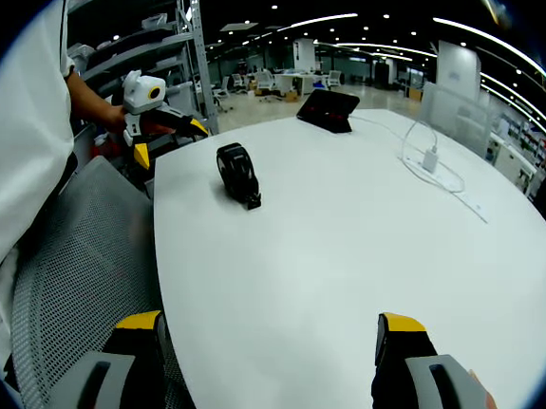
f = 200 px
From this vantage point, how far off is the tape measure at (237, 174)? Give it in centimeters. Around 31.1 centimeters
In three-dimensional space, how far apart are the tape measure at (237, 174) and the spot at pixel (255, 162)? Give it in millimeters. Around 131 millimeters
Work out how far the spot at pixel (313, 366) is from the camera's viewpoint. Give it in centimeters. Around 14.0 centimeters
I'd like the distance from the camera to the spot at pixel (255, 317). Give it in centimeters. Around 18.5 centimeters
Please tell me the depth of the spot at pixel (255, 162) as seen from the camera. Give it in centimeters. Around 43.3 centimeters
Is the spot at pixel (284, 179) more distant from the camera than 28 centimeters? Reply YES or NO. YES
